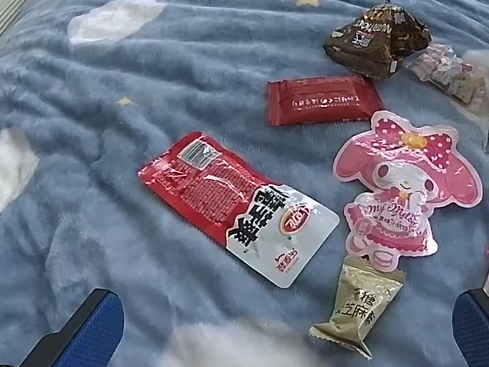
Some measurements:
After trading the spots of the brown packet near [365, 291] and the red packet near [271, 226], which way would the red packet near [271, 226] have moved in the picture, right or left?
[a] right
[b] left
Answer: a
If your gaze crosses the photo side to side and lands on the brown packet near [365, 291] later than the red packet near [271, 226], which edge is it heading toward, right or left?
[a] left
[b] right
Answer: b
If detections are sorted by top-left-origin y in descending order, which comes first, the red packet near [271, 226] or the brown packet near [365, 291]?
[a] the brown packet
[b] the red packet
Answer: a
